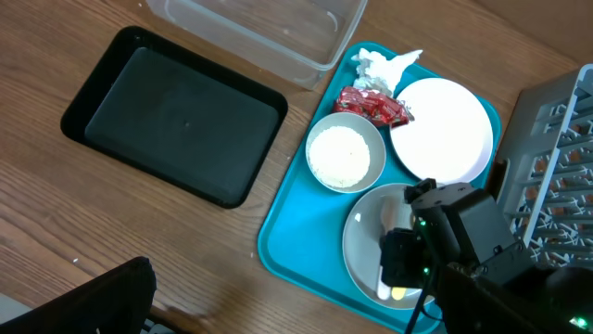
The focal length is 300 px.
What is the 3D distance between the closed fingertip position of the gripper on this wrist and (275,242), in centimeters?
36.0

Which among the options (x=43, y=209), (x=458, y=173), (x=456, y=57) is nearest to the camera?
(x=43, y=209)

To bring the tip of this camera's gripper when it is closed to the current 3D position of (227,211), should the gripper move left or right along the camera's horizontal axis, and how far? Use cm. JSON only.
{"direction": "left", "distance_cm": 10.3}

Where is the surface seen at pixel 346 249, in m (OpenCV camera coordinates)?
(0.074, 0.122, 0.452)

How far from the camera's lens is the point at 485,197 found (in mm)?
249

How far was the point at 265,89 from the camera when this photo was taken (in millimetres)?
457

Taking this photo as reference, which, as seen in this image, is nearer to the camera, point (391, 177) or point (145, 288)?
point (145, 288)

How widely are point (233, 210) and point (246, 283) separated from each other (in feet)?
0.352

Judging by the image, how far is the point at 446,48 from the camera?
1.819ft

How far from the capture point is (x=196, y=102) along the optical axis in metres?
0.466

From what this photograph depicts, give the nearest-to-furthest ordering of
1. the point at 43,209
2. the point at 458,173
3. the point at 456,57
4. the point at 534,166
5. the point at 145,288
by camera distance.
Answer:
the point at 145,288, the point at 43,209, the point at 534,166, the point at 458,173, the point at 456,57

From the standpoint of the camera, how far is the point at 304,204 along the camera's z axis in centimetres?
46.2

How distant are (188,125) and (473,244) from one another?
1.305 feet

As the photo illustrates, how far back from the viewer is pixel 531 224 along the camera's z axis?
0.402 metres

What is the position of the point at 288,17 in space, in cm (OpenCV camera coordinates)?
(-1.5, -25.9, 51.6)

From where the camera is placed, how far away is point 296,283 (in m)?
0.425

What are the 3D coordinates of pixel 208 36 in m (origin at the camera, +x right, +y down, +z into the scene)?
(-0.139, -0.205, 0.467)

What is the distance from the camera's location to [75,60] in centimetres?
45.4

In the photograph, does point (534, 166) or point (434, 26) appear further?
point (434, 26)

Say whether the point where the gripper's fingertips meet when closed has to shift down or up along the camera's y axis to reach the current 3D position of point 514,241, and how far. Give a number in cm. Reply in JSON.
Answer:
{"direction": "down", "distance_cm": 2.7}

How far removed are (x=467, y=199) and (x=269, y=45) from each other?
0.992 ft

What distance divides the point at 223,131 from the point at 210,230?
15.0 cm

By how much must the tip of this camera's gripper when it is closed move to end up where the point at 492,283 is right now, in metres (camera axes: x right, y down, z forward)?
(0.052, -0.004, -0.018)

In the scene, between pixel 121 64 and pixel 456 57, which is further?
pixel 456 57

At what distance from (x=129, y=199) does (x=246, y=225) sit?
0.563 ft

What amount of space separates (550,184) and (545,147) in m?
0.121

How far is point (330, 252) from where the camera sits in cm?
45.4
